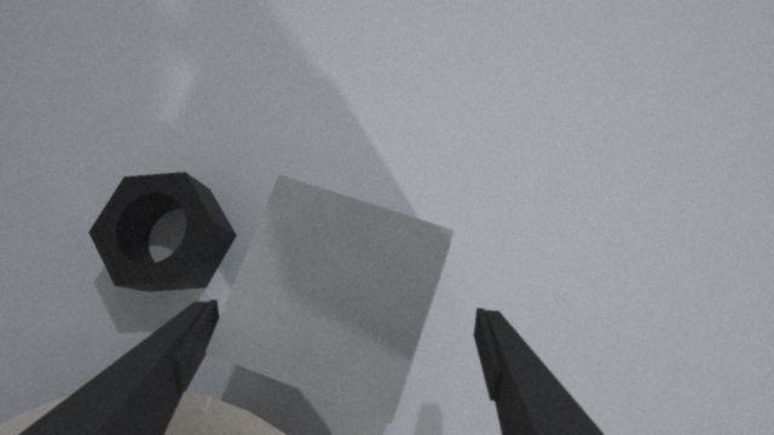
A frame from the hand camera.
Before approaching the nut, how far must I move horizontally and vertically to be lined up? 8.0 cm left and 0.8 cm up
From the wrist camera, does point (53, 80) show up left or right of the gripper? left
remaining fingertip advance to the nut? 4.9 cm
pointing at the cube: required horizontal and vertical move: 0.3 cm left and 1.0 cm up
